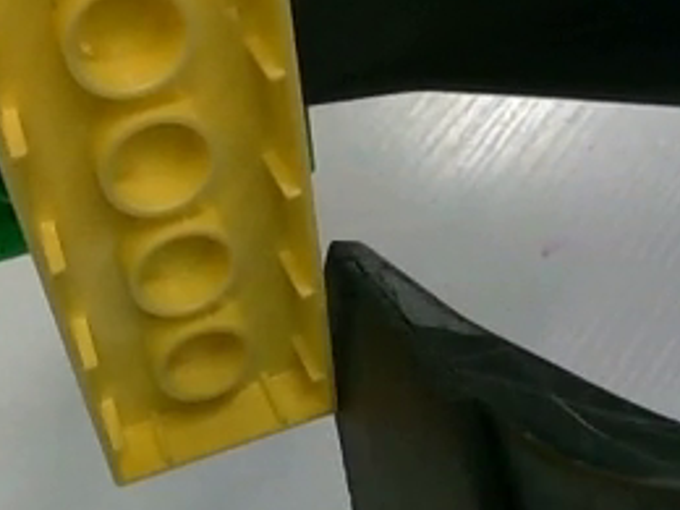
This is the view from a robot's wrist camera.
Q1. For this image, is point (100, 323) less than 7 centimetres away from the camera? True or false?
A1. False

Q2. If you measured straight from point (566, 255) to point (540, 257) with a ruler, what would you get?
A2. Around 0.008 metres, point to point.

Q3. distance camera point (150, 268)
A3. That's 0.125 metres.

